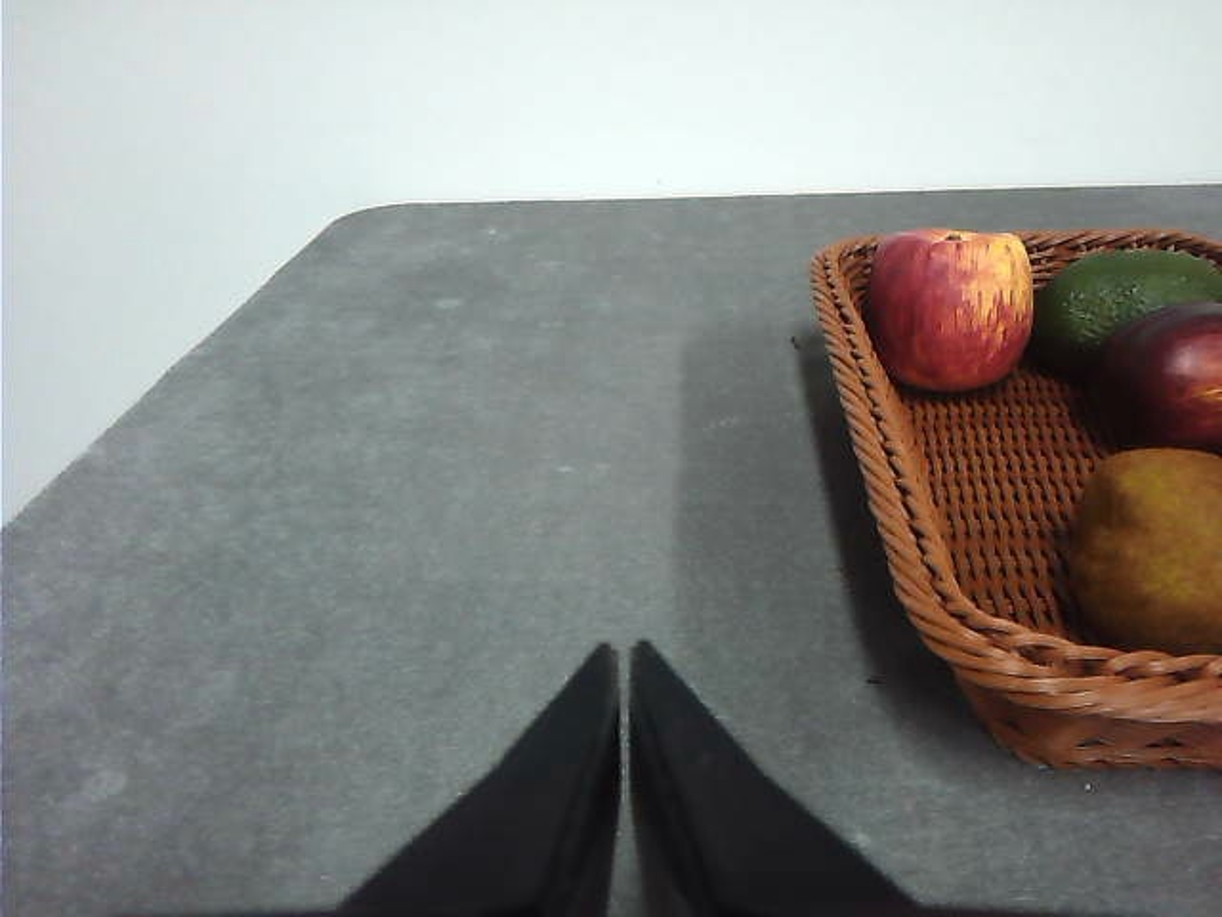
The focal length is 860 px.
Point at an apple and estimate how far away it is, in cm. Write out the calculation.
Pixel: (948, 310)
Edges: (948, 230), (948, 390)
Span in the image = 390 - 230 = 160 px
Physical span ≈ 6.8 cm
Depth = focal length × physical span / span in the image = 860 × 6.8 / 160 = 36.5 cm
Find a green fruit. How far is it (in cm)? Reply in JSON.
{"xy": [1104, 291], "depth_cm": 37.2}
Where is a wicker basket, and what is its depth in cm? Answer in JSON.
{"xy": [974, 476], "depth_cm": 34.2}
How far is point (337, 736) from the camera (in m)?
0.260
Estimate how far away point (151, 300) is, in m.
0.764
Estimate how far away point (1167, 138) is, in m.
0.674
